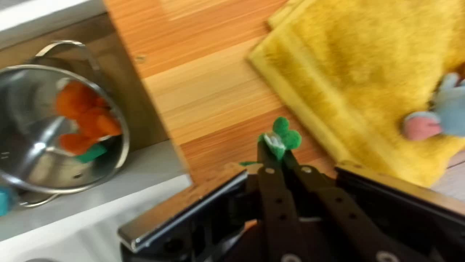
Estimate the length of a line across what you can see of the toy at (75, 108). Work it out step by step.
True span ≈ 6.1 cm
Opposite edges: (64, 86), (94, 144)
Apparent span = √((94 − 64)² + (144 − 86)²) = 65 px
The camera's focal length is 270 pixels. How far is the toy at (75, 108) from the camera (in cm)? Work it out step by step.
Distance = focal length × true span / apparent span = 270 × 6.1 / 65 = 25.3 cm
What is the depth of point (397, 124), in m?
0.218
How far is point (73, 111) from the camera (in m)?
0.255
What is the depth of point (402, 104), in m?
0.215
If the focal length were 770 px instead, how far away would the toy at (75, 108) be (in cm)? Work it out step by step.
Distance = focal length × true span / apparent span = 770 × 6.1 / 65 = 72.3 cm
